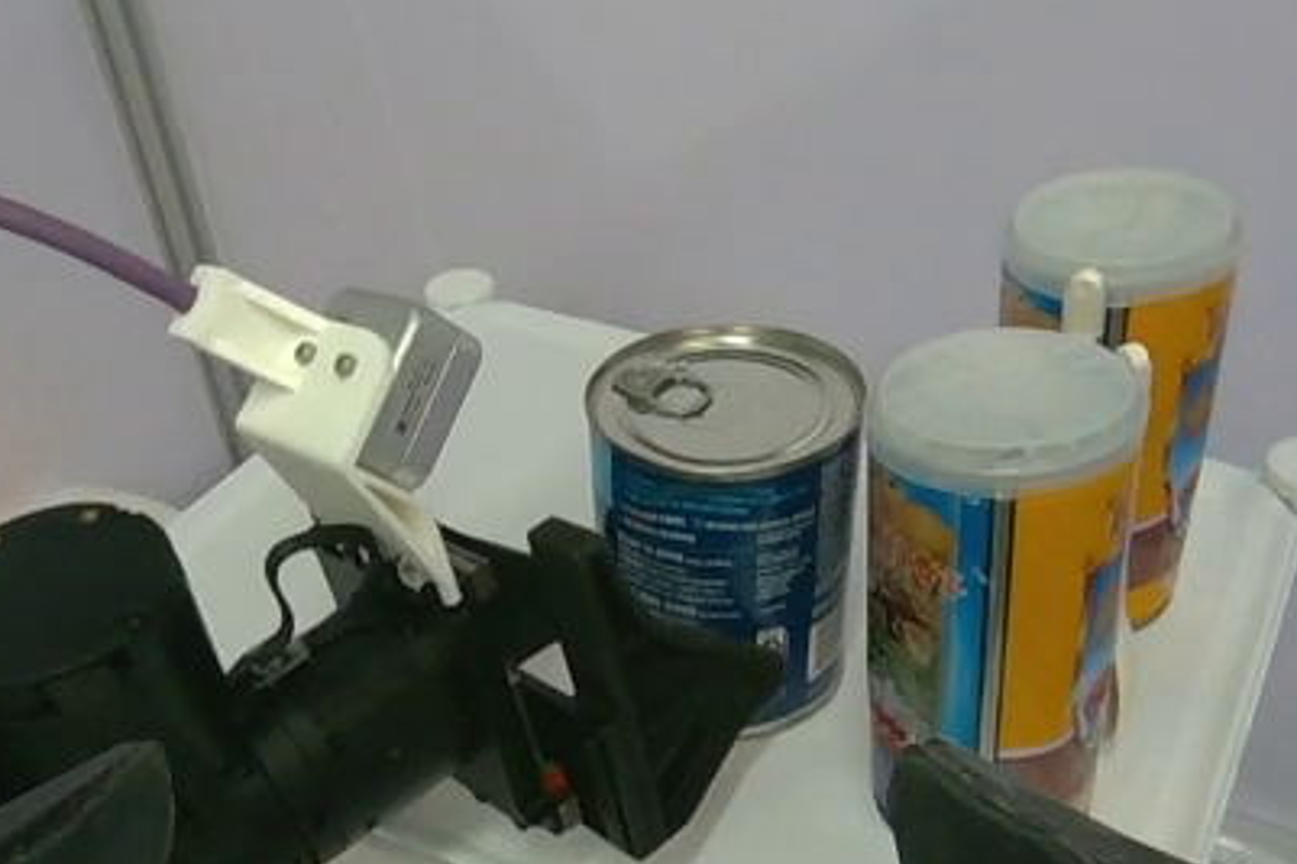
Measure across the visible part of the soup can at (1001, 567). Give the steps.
Actual span ≈ 6.2 cm
Endpoints: (868, 567), (1123, 567)
Span in pixels = 1123 − 868 = 255 px
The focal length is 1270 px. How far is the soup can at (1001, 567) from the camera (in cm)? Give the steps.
Distance from the camera = focal length × actual span / span in pixels = 1270 × 6.2 / 255 = 30.9 cm
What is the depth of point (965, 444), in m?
0.295
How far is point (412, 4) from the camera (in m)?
0.721
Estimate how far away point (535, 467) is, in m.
0.546
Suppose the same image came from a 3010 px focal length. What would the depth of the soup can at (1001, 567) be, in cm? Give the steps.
Distance from the camera = focal length × actual span / span in pixels = 3010 × 6.2 / 255 = 73.2 cm
